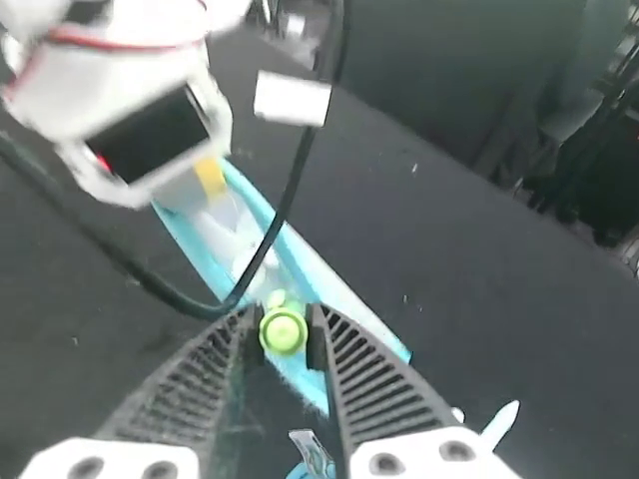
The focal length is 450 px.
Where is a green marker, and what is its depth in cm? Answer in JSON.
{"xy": [283, 324], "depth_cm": 12.2}
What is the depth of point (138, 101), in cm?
13.1
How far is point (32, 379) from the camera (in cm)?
27.5
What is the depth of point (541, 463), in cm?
29.6
